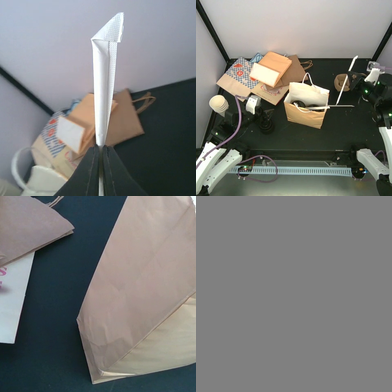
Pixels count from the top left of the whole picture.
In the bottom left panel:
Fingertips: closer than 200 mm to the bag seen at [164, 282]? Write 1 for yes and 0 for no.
1
